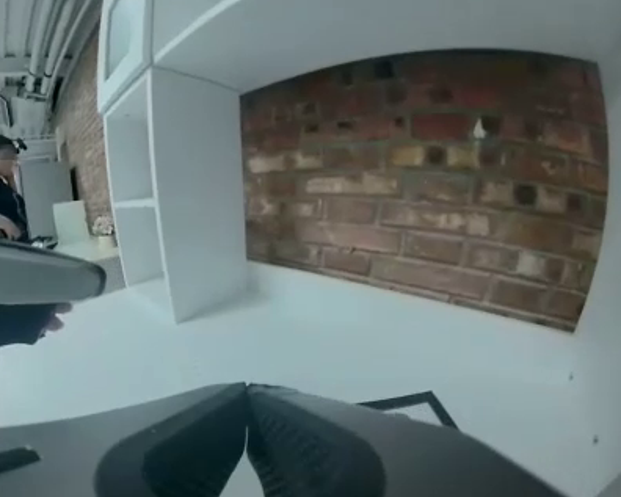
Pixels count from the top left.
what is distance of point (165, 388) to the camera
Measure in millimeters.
Its depth is about 257 millimeters.

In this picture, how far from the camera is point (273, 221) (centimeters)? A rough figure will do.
About 64 centimeters from the camera.

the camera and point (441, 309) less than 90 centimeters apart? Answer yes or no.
yes

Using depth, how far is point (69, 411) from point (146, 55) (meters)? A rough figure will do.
Estimated: 0.59 meters.

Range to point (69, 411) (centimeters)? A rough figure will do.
Somewhere near 16 centimeters.

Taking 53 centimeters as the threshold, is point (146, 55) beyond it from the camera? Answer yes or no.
no

